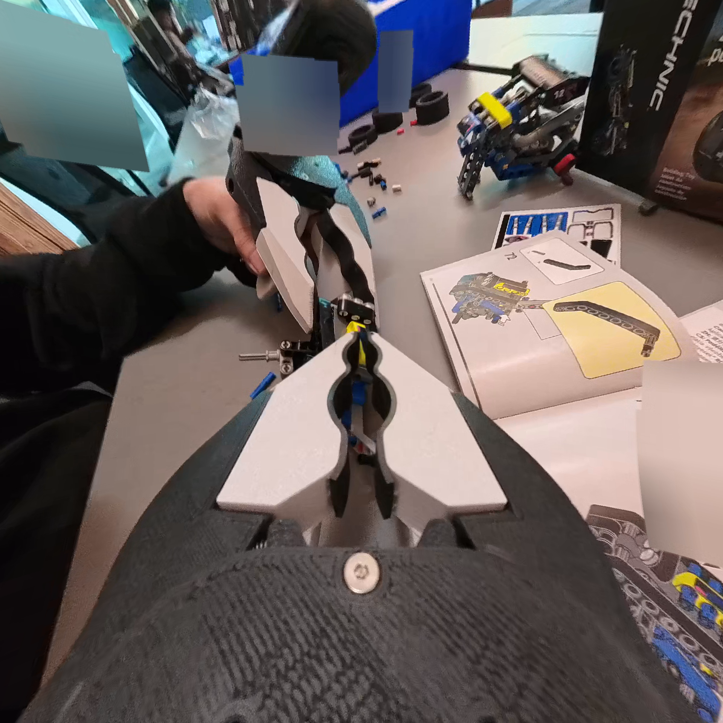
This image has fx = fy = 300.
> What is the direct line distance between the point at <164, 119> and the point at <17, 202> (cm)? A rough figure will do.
285 centimetres
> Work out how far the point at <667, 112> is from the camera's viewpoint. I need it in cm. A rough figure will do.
18 centimetres
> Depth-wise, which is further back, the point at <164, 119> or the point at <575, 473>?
the point at <164, 119>
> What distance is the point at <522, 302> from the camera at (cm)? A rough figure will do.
18 centimetres
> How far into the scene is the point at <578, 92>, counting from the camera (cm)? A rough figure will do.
21 centimetres
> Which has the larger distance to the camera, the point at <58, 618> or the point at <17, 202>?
the point at <17, 202>
